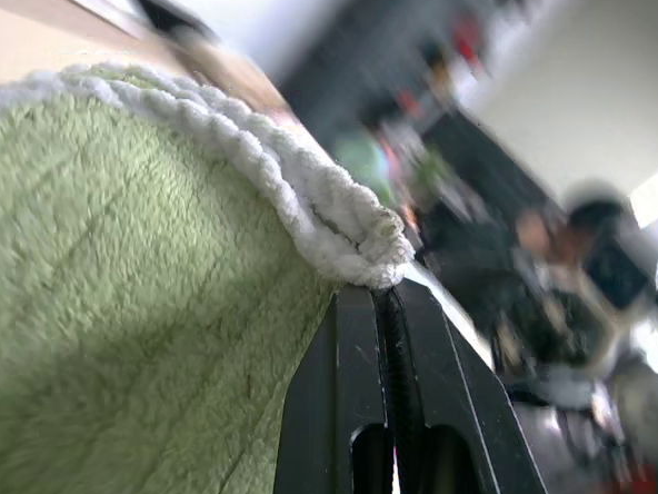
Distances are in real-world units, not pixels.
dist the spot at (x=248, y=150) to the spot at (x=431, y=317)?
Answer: 53 mm
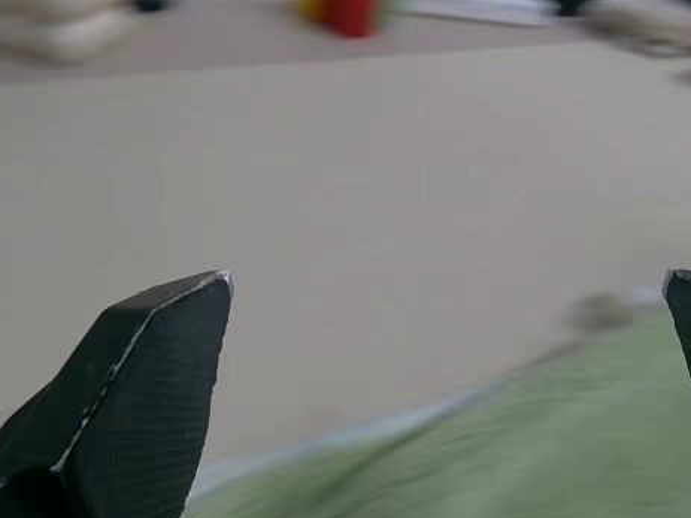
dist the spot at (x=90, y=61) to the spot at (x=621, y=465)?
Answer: 379 mm
